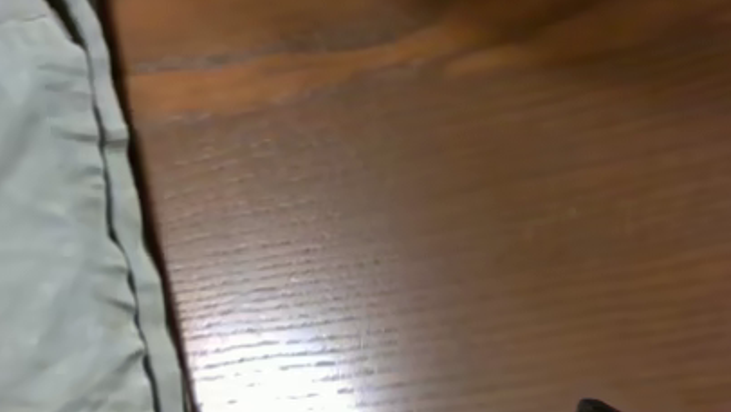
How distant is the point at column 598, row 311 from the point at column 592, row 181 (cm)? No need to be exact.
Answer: 4 centimetres.
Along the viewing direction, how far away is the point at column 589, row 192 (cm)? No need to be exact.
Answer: 20 centimetres.
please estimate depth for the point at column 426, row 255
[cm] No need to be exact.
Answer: 20 centimetres.
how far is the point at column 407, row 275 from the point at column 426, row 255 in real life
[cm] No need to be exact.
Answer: 1 centimetre.
